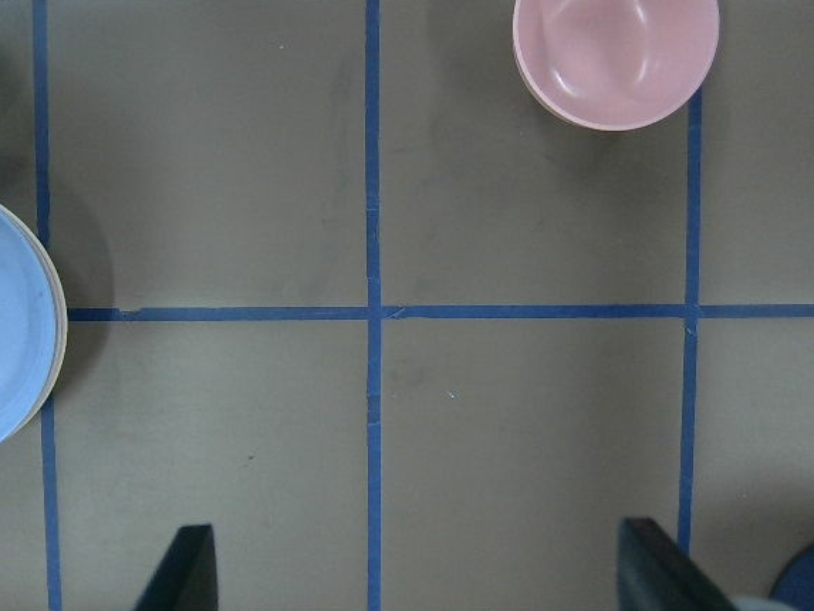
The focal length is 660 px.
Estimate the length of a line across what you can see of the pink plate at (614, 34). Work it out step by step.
Real span ≈ 13.1 cm
Edges: (514, 44), (716, 44)
Span in the image = 716 − 514 = 202 px
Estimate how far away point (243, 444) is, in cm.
50.2
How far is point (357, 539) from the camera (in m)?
0.506
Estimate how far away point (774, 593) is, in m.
0.507
